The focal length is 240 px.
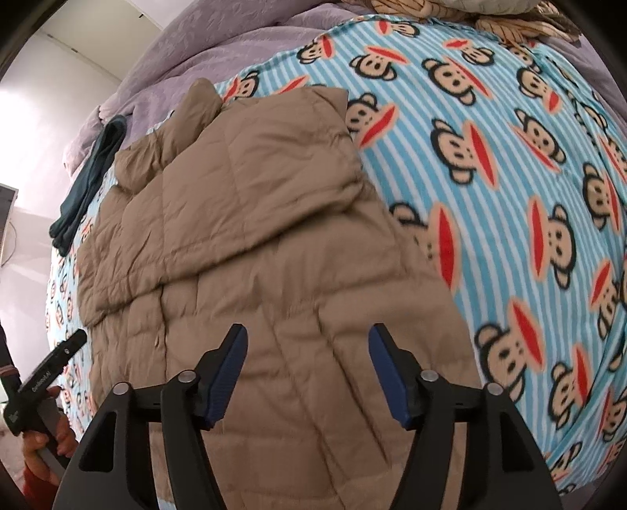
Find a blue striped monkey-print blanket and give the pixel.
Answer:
[509, 156]

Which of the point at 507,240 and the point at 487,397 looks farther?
the point at 507,240

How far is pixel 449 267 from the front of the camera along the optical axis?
170mm

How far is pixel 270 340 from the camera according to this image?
0.180 m

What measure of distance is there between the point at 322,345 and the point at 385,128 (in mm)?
216

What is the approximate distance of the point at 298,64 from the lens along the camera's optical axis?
0.917ft

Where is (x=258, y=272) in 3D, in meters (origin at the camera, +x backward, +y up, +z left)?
(-0.194, -0.004, 0.040)

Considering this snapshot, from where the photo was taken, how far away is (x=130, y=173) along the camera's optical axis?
0.930 feet

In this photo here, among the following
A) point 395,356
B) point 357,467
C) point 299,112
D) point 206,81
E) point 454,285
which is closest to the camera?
point 395,356

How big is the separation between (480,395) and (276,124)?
0.834 feet

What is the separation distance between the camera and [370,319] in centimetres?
16.0

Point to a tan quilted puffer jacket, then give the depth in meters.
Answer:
(250,219), 0.194 meters

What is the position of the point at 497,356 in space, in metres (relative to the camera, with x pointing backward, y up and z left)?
(-0.143, -0.073, -0.157)

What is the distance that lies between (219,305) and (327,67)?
0.345 meters

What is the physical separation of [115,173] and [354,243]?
0.426 meters

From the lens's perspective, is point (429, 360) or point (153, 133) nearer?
point (429, 360)

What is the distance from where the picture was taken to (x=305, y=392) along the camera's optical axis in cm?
15.8

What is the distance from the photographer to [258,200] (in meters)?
0.196

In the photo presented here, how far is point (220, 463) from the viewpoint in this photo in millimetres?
162
